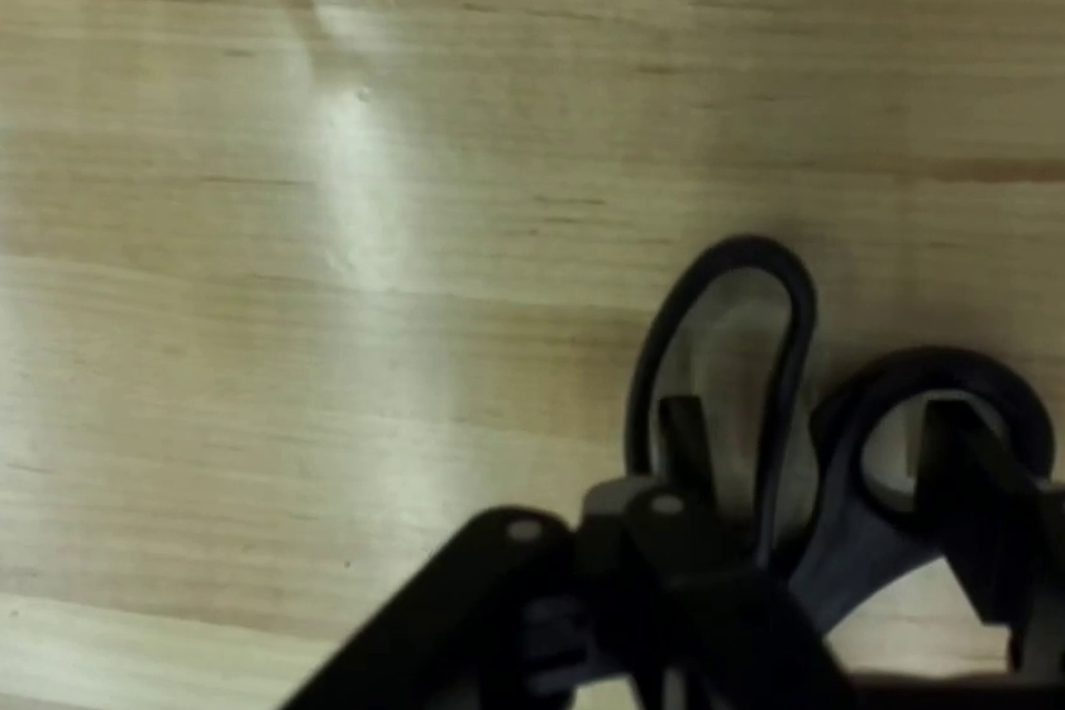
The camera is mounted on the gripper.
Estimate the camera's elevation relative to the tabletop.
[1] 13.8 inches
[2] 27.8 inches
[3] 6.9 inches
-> [3] 6.9 inches
